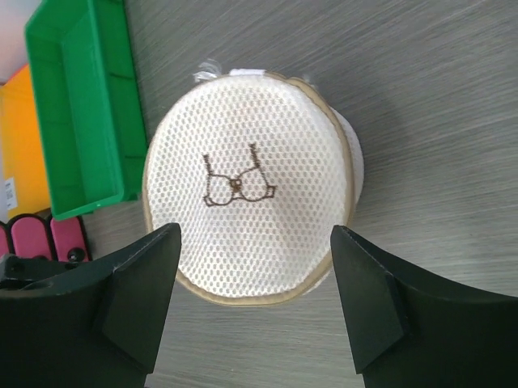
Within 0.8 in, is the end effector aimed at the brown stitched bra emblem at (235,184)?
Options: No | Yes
No
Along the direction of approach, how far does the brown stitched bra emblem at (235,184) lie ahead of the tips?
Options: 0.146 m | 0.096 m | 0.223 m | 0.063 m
0.063 m
